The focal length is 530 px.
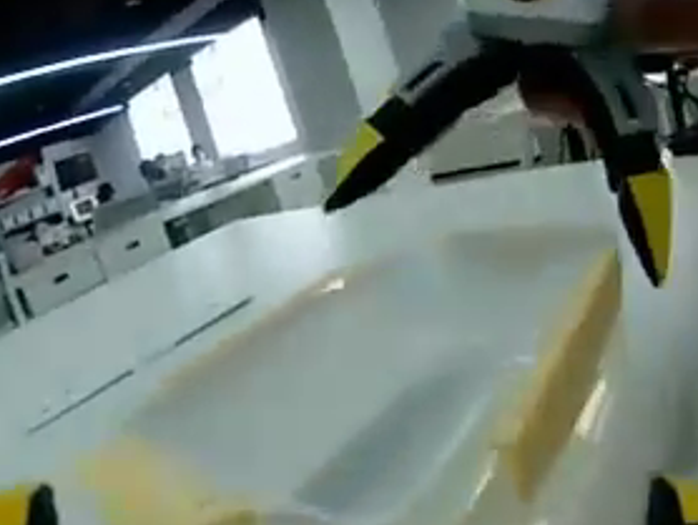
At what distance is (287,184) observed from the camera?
10.481 feet

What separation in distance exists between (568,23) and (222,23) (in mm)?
6330

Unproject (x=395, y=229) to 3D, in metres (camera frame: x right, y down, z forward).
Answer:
(0.061, -0.043, 0.695)

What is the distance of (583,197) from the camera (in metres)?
0.553

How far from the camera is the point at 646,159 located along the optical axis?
0.677 feet

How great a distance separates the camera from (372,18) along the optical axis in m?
4.610

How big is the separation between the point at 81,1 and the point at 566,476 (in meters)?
4.831

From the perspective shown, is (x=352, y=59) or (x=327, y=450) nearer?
(x=327, y=450)

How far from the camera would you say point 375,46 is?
460.5cm

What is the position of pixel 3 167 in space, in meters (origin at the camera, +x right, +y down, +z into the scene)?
(-4.311, -1.157, 5.524)

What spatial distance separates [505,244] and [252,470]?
178 millimetres

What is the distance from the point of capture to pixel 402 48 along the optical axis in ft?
18.167

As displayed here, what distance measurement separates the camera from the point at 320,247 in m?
0.747

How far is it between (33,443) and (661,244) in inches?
18.30

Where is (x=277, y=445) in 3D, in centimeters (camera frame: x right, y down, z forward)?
(-4.0, 10.4, 28.6)

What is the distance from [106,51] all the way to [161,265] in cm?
514.0

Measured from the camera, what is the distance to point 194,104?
19.863ft

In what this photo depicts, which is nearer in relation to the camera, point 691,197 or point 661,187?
point 661,187

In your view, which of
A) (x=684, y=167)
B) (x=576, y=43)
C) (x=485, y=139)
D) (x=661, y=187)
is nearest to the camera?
(x=661, y=187)

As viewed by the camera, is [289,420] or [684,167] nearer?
[289,420]

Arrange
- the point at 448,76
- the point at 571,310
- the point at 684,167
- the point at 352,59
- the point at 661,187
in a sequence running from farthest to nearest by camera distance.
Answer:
the point at 352,59, the point at 684,167, the point at 448,76, the point at 661,187, the point at 571,310

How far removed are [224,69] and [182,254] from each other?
5.557 metres

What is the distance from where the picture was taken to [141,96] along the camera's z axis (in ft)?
19.547
